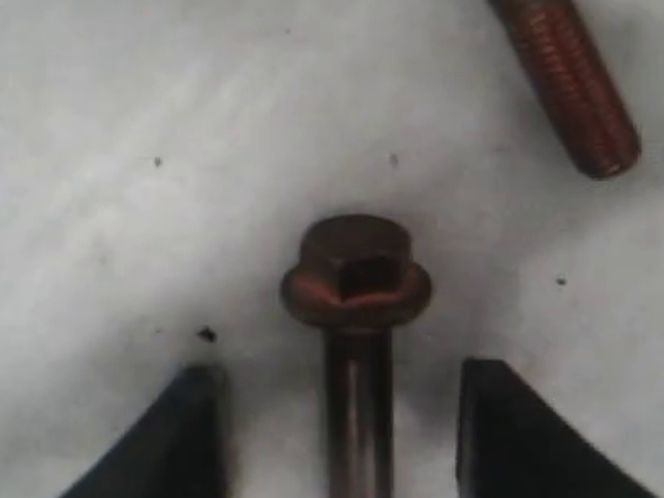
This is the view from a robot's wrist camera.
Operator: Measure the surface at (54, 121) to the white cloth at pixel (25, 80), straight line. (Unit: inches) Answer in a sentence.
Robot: As the crow flies, the surface at (54, 121) to the white cloth at pixel (25, 80) is 0.2 in.
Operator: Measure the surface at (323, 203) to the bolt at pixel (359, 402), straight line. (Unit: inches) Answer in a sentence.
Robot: As the crow flies, the surface at (323, 203) to the bolt at pixel (359, 402) is 1.1 in.
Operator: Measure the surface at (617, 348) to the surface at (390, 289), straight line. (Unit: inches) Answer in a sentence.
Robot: As the crow flies, the surface at (617, 348) to the surface at (390, 289) is 1.8 in.
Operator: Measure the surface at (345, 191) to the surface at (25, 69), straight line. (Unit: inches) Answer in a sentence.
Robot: As the crow flies, the surface at (345, 191) to the surface at (25, 69) is 1.7 in.
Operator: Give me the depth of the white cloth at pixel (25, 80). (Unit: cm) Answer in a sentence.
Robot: Measured from the camera, the white cloth at pixel (25, 80) is 9.9 cm away.
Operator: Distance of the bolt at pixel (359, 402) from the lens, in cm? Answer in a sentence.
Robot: The bolt at pixel (359, 402) is at a depth of 11.2 cm.
